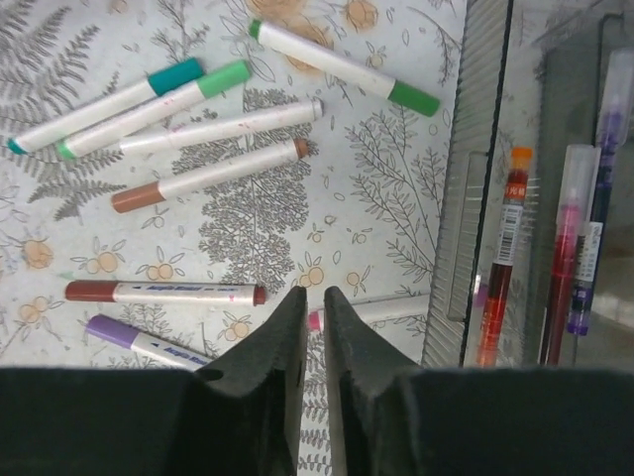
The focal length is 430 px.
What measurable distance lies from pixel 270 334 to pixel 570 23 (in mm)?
288

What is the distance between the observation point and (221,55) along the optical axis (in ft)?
0.862

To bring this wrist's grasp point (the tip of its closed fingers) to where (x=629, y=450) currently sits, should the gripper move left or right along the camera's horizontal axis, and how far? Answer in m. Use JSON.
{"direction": "right", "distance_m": 0.022}

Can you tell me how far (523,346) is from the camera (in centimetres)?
28.6

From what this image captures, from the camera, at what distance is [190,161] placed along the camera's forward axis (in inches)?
10.53

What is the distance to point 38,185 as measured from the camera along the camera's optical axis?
265mm

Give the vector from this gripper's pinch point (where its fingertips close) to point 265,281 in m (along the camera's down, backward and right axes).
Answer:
(0.008, -0.127, -0.032)

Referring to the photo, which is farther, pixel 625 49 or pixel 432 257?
pixel 432 257

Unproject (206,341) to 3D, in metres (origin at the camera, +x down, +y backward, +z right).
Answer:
(0.068, -0.279, -0.072)

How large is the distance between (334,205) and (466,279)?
0.381 ft

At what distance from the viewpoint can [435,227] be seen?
0.278 meters

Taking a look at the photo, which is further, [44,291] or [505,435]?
[44,291]

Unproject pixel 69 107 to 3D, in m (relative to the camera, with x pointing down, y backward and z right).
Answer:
(-0.080, -0.261, -0.151)

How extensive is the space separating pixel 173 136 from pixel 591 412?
25.9cm

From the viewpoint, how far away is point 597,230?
21.0cm

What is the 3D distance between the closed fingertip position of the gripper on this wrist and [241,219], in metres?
0.135

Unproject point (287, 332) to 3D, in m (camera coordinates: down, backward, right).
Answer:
(0.022, -0.101, -0.007)

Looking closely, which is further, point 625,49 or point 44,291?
point 44,291

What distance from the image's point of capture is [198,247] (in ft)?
0.894

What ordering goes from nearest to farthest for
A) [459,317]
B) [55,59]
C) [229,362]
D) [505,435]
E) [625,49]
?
[505,435], [229,362], [459,317], [625,49], [55,59]

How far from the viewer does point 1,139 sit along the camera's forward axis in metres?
0.261

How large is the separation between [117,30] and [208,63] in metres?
0.058

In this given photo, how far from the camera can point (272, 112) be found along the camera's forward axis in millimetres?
259

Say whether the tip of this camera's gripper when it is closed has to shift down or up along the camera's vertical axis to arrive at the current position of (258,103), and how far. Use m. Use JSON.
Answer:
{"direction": "up", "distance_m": 0.103}

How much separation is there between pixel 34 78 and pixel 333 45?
0.184m

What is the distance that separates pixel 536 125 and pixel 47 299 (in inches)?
13.13

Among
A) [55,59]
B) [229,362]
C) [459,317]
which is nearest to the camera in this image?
[229,362]
